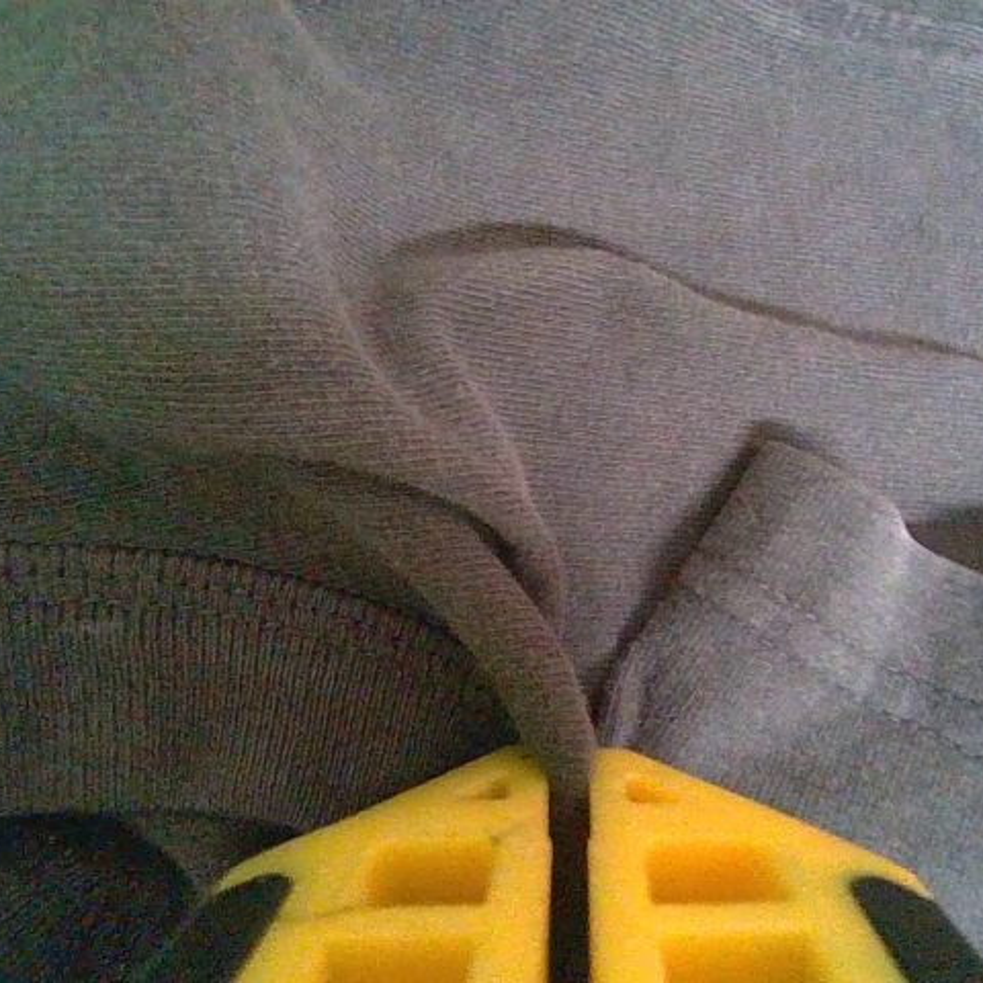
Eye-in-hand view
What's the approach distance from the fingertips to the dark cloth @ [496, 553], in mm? 17 millimeters
